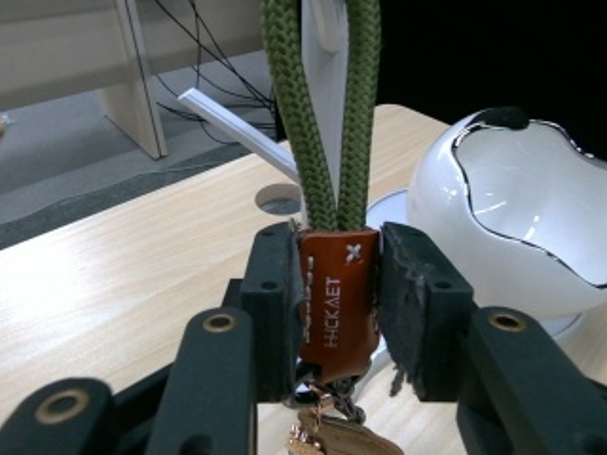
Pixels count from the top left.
How far away from the viewer does the point at 243,95 sit?
1. 198.3 cm 2. 359.1 cm 3. 109.5 cm
1. 198.3 cm
What is the depth value of the point at 446,148?
1. 23.2 cm 2. 44.0 cm
1. 23.2 cm
Which object, the point at 239,258 or the point at 384,262, has more distance to the camera?
1. the point at 384,262 2. the point at 239,258
2. the point at 239,258
How far does the camera sit from the point at 367,344?
1. 17.2 cm 2. 30.6 cm 3. 9.7 cm 4. 54.3 cm
3. 9.7 cm
Distance of the point at 516,272 from the lens?
1. 37.7 cm 2. 20.7 cm
2. 20.7 cm
Find the depth of the point at 499,194.
1. 29.0 cm 2. 56.0 cm
1. 29.0 cm
